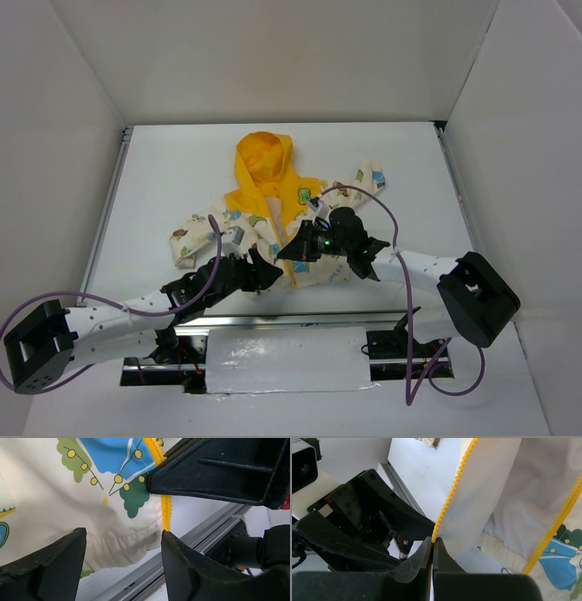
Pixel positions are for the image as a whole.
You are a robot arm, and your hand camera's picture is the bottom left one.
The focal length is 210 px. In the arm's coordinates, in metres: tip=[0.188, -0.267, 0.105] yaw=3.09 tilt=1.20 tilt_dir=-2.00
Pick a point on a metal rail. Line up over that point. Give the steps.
Metal rail: at (136, 580)
Where the gripper would land: (120, 535)
Error right in the image ≈ 0.112 m
Error up in the image ≈ -0.052 m
Image right, in the arm's axes = (cos(yaw), sin(yaw)) = (cos(3.09), sin(3.09)) = (-0.999, 0.052)
Image up, in the arm's axes = (-sin(yaw), cos(yaw)) = (-0.052, -0.999)
Move = error right · image right + error up · image up = 0.112 · (-0.999, 0.052) + (-0.052) · (-0.052, -0.999) = (-0.109, 0.058) m
Goal = tip + move = (0.188, -0.267) + (-0.109, 0.058) = (0.079, -0.209) m
Length of the move = √((-0.109)² + 0.058²) = 0.123 m
Lined up before moving (within 0.02 m)? 0.123 ≥ 0.02, so no
